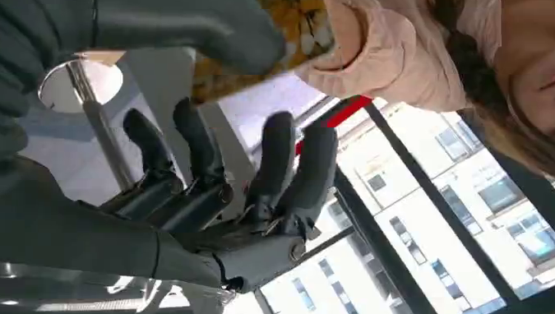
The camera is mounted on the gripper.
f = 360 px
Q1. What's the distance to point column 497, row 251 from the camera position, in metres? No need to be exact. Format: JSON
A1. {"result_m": 2.80}

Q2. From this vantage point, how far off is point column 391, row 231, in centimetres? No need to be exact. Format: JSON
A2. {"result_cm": 318}

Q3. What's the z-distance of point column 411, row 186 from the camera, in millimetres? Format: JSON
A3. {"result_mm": 3173}

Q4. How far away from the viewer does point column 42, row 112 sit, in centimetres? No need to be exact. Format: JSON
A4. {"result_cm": 153}

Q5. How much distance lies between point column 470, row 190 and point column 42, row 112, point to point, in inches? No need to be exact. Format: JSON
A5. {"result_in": 119}

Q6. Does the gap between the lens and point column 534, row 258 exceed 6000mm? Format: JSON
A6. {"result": false}

